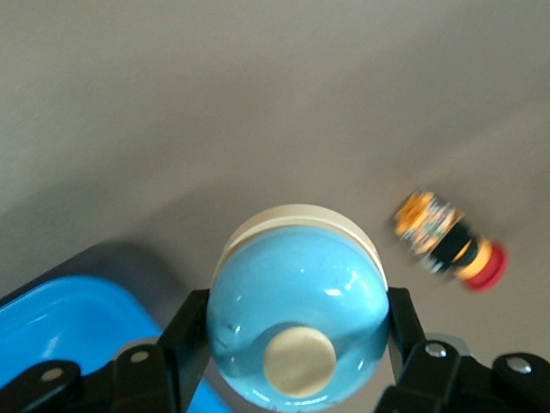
Would a gripper entering from the right border of the photo reach the red pushbutton sooner than one entering from the left border?
Yes.
If a laser dot intended for the blue bell fell on the red pushbutton, would the dot be off to the right or left of where it should be?
Right.
If the blue bell and the red pushbutton swapped places, would the blue bell end up closer to the camera than it is now?
No.
Making a collage where they overlap and the real depth order is kept, which of the blue bell or the red pushbutton goes in front?
The blue bell.
